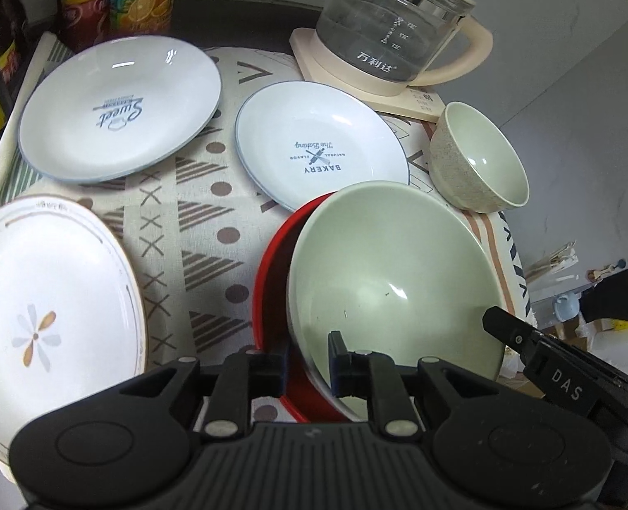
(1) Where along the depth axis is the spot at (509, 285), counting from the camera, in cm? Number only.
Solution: 34.8
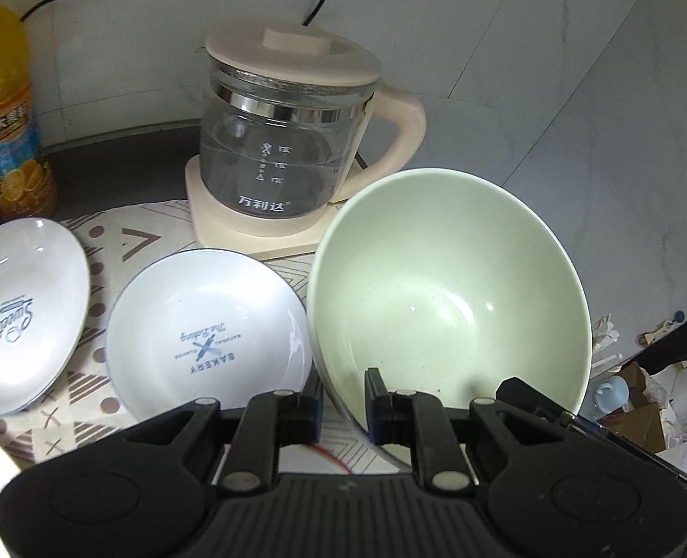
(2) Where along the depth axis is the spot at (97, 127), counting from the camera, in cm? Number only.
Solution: 31.9
